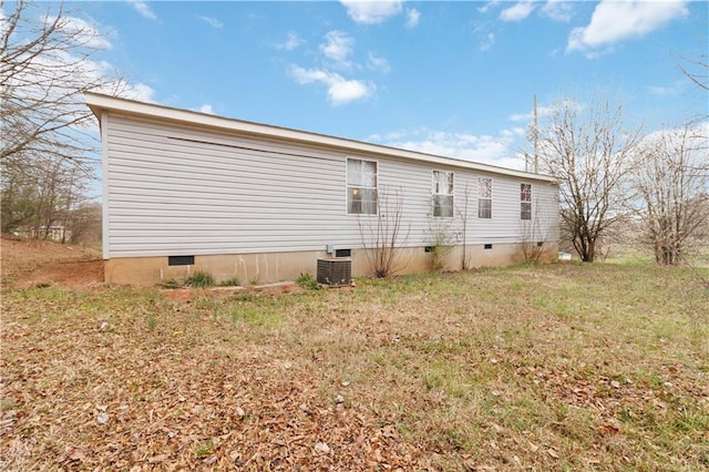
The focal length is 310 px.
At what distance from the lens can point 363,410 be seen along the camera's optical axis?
2230 mm

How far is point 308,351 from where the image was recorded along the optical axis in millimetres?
3236

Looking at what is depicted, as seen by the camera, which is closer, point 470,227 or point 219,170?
point 219,170

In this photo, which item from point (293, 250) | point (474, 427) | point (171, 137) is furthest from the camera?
point (293, 250)

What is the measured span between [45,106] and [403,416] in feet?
28.0

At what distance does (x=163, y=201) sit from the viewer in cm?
556

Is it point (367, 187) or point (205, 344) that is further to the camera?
point (367, 187)

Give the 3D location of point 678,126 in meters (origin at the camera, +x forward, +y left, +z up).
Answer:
(9.62, -10.08, 3.39)

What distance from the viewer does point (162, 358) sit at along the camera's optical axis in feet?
9.45

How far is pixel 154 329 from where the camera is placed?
11.5 feet

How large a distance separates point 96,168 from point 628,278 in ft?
46.0

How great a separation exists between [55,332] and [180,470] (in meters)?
2.69

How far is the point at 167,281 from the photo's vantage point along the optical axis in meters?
5.54

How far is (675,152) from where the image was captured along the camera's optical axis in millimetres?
10086

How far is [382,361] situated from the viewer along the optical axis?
305cm

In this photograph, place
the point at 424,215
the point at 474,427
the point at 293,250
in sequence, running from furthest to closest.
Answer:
the point at 424,215 > the point at 293,250 > the point at 474,427

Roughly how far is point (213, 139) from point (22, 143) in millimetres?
4329

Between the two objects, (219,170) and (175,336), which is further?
(219,170)

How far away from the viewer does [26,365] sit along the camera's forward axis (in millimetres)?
2592

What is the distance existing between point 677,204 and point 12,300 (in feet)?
54.1

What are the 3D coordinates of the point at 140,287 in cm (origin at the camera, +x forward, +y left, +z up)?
(516, 357, -86)

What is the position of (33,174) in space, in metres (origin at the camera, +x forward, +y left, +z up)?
(7.76, 8.05, 1.54)

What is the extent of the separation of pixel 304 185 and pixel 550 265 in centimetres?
948
